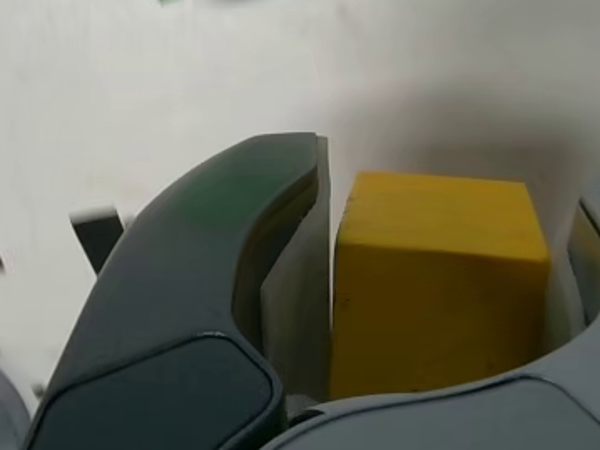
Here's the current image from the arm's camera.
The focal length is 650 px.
Relative to the camera, the surface at (179, 204) sits at a depth of 0.096 m.
The range from the camera to the surface at (106, 79) is 0.210 m.
Along the camera's viewing axis, the surface at (96, 154) is 0.223 m out.
